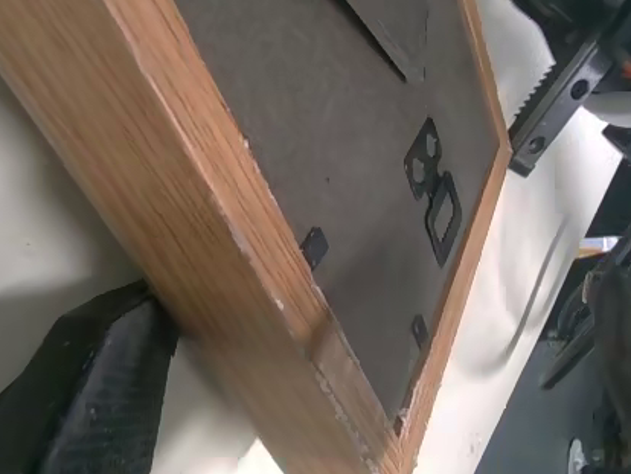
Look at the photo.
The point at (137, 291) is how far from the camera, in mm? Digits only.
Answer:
87
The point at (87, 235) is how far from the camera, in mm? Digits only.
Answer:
91
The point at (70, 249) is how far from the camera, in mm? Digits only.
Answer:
89
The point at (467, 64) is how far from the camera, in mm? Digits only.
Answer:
159
